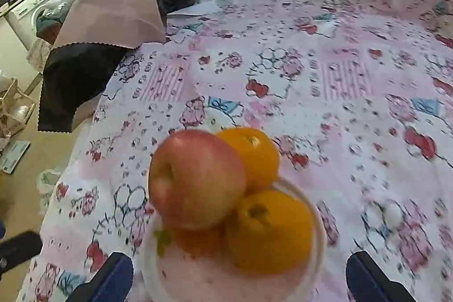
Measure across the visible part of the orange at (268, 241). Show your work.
True span: about 8.0 cm
Edge pixels: (265, 274), (273, 189)
Apparent span = sqrt((273 - 265)^2 + (274 - 189)^2) = 85 px
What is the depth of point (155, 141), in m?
0.41
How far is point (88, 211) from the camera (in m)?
0.35
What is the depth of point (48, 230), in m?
0.36
